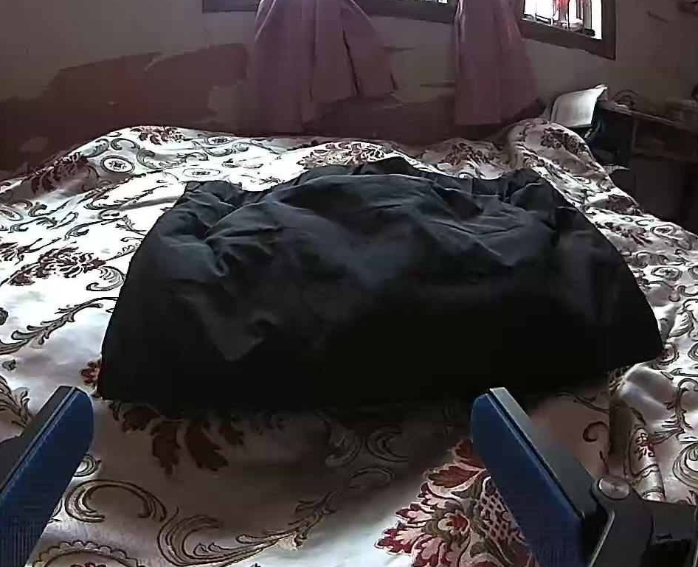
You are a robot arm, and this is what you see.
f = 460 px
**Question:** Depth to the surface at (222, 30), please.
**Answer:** 1260 millimeters

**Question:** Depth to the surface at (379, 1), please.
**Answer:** 1344 millimeters

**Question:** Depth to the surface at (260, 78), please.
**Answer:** 1316 millimeters

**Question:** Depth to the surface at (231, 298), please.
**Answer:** 356 millimeters

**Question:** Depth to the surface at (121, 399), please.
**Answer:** 322 millimeters

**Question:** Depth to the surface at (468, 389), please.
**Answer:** 377 millimeters

